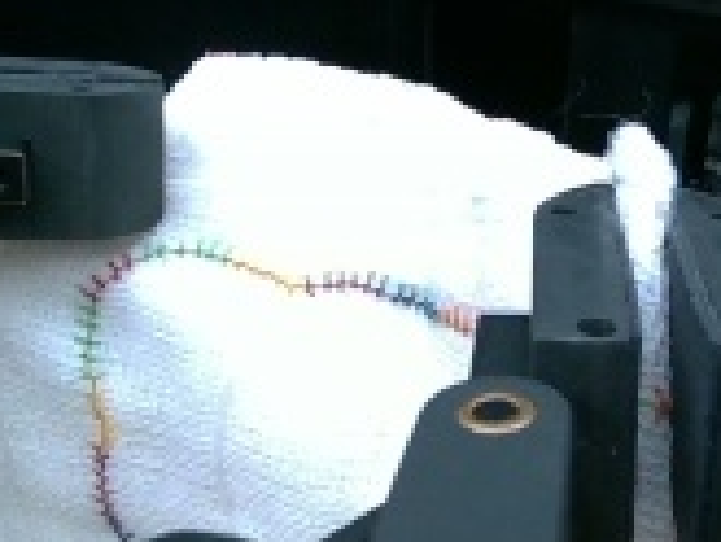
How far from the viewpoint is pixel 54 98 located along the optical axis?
0.147m

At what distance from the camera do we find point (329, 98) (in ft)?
0.516

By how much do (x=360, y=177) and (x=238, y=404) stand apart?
0.039 m

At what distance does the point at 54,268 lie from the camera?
16.3cm

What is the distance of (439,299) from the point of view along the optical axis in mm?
133

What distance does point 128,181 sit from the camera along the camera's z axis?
0.154m

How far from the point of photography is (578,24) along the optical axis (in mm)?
1463

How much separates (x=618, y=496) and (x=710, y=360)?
1.4cm

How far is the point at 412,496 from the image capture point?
6.3 cm

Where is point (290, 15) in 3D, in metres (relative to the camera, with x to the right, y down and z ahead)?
(-0.099, -0.384, 1.462)

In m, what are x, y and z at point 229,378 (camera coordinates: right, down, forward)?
(-0.019, 0.016, 0.150)

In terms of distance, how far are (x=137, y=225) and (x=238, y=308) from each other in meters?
0.022

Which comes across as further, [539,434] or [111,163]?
[111,163]

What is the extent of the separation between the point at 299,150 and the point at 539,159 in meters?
0.039

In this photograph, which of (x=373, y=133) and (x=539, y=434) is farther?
(x=373, y=133)

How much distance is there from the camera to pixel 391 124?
0.153 meters

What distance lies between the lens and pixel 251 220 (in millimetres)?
152

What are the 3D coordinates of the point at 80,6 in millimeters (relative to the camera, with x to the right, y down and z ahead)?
(-337, -329, 1256)

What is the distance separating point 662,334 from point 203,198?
83 millimetres

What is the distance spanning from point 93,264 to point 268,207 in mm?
29

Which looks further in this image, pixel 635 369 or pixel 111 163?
pixel 111 163
